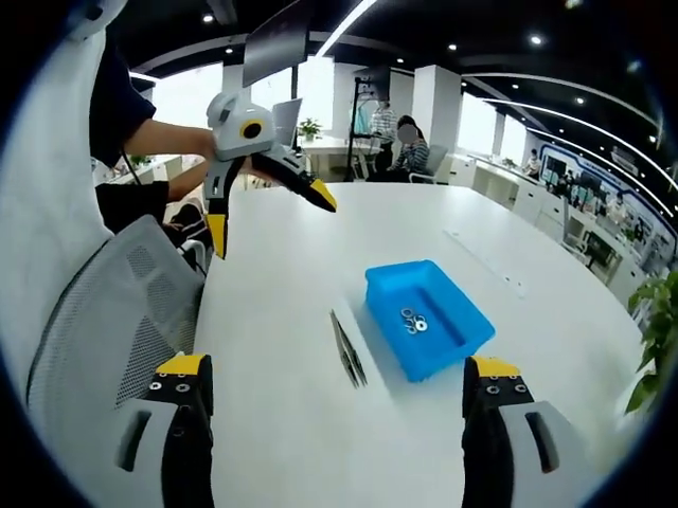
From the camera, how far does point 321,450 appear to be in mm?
156

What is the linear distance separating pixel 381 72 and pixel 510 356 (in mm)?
2094

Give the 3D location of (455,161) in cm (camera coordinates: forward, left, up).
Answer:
(301.8, -183.9, 156.6)

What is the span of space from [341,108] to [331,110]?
0.697 feet

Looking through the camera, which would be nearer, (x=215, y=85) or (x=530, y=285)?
(x=530, y=285)

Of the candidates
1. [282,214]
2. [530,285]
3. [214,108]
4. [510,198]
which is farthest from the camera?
[510,198]

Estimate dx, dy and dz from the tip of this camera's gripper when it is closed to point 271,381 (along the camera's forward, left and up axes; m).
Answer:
(0.091, 0.082, -0.077)

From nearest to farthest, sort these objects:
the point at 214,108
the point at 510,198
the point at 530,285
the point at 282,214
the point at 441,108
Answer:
the point at 214,108 → the point at 530,285 → the point at 282,214 → the point at 510,198 → the point at 441,108

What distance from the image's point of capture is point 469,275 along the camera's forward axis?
40.2cm

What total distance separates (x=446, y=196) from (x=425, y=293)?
2.273 ft

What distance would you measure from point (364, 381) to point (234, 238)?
408 mm

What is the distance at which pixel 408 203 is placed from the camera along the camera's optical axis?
0.724m

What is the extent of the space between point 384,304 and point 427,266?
4.73 inches

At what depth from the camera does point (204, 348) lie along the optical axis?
237 millimetres

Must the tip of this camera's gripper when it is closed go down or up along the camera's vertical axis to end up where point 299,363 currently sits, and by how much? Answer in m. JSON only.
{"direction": "down", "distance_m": 0.063}

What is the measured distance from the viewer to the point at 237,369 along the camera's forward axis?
0.730 feet

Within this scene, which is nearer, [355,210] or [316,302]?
[316,302]

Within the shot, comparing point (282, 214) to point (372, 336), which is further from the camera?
point (282, 214)

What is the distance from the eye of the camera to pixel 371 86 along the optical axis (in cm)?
154.1

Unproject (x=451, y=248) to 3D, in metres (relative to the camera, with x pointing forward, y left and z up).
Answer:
(0.492, -0.267, 0.025)

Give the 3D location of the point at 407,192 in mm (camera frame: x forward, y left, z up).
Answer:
(850, -270, 270)

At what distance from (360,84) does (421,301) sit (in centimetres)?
210.3

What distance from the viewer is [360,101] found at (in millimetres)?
1703

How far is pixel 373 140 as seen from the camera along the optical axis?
2.057 metres

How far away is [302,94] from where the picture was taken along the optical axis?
332.2 centimetres

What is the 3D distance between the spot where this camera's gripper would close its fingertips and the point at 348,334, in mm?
162

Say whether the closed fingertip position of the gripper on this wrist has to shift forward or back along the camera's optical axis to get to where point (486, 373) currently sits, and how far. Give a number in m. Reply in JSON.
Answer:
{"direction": "back", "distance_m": 0.047}
